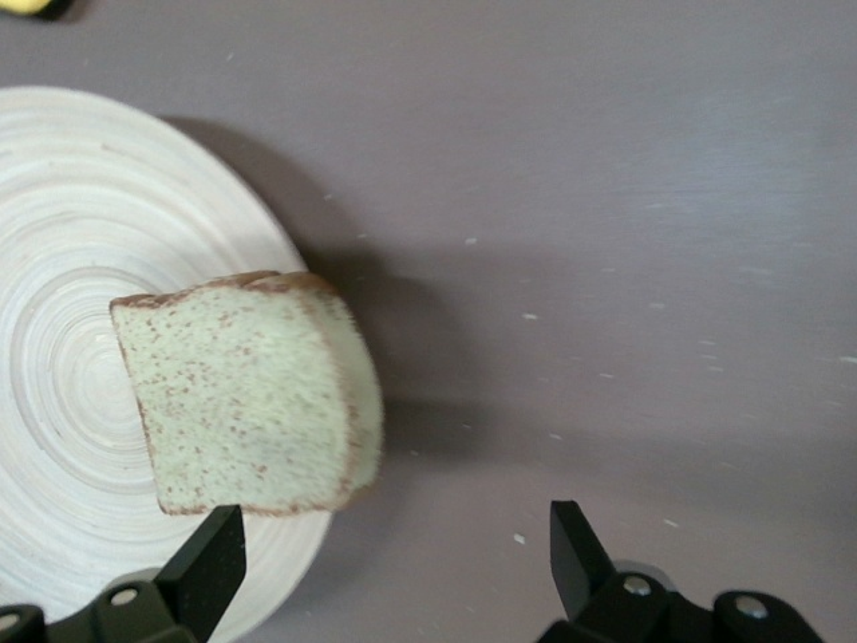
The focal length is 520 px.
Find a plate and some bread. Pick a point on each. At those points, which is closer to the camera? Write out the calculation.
Plate: pixel (68, 307), depth ≈ 29.0 cm
Bread: pixel (248, 397), depth ≈ 22.4 cm
Depths: 22.4 < 29.0
Closer: bread
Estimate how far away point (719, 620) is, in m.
0.095
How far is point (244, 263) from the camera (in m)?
0.251
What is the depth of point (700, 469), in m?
0.243
